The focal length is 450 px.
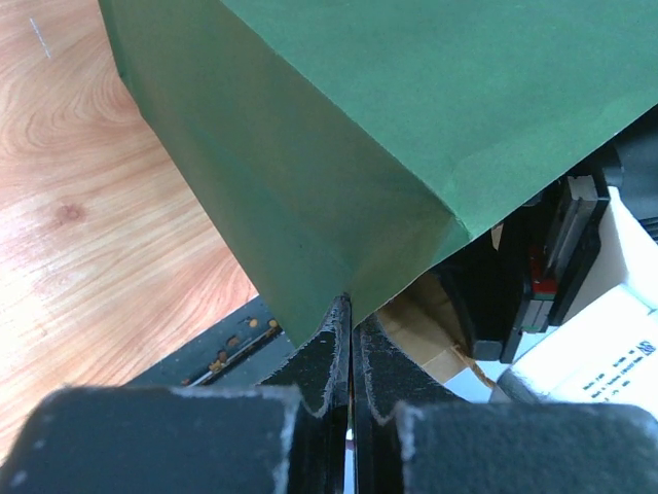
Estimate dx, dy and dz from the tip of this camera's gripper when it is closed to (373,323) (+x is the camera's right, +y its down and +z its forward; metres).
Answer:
(0.004, 0.001, -0.035)

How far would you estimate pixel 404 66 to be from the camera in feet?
0.393

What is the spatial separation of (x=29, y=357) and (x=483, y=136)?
0.992 feet

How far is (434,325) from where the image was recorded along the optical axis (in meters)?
0.202

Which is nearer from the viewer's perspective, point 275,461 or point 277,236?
point 275,461

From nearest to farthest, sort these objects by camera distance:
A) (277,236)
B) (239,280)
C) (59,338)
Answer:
(277,236) < (59,338) < (239,280)

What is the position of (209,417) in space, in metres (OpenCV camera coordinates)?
(-0.009, 0.013, 0.033)

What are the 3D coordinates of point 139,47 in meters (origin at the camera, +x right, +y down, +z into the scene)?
(-0.097, -0.102, 0.232)

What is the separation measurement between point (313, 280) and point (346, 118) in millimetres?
67

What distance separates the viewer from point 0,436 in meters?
0.282

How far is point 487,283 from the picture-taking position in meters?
0.191

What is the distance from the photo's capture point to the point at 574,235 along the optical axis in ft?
0.418

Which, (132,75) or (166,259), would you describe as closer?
(132,75)

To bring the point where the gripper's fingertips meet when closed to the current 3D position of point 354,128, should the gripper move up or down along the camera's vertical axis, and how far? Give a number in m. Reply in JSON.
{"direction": "up", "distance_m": 0.049}

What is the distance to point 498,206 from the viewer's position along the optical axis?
100mm

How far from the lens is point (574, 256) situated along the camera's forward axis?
5.18 inches

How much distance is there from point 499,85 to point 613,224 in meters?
0.048

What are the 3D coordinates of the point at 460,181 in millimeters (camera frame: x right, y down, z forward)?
(31, -15, 103)

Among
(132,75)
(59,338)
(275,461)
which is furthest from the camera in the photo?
(59,338)

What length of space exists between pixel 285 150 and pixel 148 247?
203 millimetres

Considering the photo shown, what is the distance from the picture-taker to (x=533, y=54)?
0.116 meters

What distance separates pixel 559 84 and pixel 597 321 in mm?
61

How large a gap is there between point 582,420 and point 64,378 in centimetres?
33.3

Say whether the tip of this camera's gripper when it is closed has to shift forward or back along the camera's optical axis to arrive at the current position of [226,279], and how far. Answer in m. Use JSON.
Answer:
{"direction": "forward", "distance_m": 0.191}

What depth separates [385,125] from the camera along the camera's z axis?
112mm

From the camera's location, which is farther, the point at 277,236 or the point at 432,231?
the point at 277,236

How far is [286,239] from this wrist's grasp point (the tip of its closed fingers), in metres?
0.038
